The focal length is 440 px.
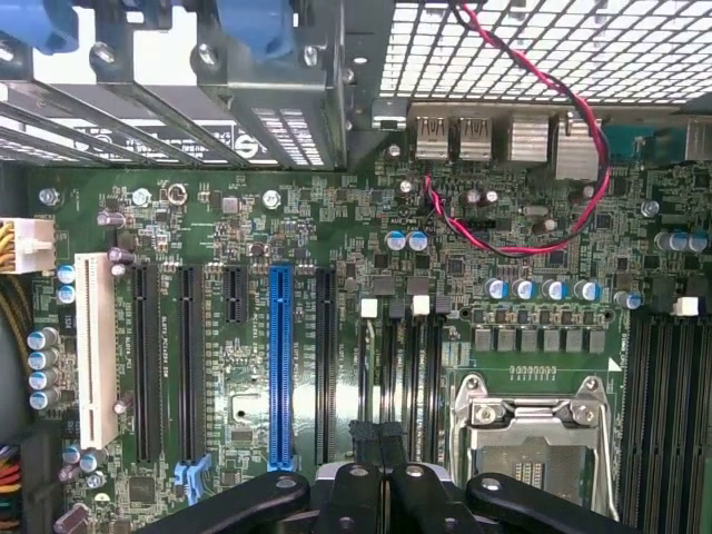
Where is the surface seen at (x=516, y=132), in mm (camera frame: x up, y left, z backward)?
(53, -62, -167)

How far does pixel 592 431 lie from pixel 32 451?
0.246 metres

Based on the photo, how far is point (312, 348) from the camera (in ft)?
0.661

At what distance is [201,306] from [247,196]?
5.4 centimetres

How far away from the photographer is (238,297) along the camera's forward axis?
19.1cm

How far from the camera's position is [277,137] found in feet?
0.434

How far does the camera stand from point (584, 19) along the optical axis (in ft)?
0.321

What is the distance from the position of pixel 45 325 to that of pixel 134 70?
162mm

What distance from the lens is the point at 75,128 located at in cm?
13.0

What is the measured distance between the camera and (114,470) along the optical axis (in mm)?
205

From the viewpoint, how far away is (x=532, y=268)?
199 millimetres

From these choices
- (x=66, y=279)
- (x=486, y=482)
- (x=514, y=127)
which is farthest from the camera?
(x=66, y=279)

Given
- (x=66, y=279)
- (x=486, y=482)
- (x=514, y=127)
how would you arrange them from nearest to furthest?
1. (x=486, y=482)
2. (x=514, y=127)
3. (x=66, y=279)

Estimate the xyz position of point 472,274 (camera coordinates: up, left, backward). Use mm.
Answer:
(-1, -53, -199)

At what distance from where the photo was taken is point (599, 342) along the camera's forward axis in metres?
0.196

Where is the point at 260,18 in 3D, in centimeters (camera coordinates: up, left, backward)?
(4.3, 1.6, -7.4)

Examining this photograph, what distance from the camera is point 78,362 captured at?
0.188 metres

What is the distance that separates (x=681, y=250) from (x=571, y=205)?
0.056 metres

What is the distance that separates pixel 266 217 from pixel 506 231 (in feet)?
0.356

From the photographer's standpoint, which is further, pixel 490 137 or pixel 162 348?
pixel 162 348

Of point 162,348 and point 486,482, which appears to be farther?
point 162,348

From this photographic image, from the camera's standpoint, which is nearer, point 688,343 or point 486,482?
point 486,482

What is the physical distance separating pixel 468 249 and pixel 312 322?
0.257 ft
